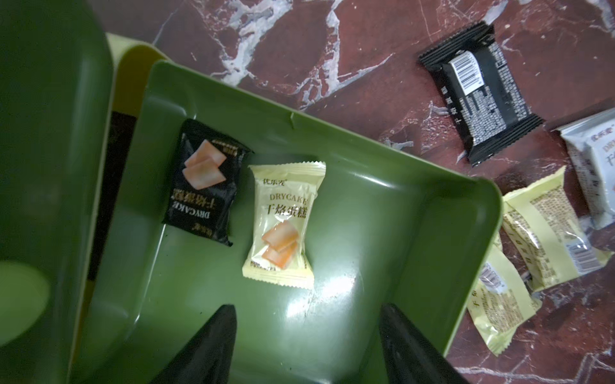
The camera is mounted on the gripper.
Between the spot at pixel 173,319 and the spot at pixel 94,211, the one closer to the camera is the spot at pixel 94,211.
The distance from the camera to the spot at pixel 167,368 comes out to 6.2 cm.
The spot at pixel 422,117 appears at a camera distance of 16.9 cm.
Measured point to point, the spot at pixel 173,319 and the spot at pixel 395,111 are 24.0 cm apart.
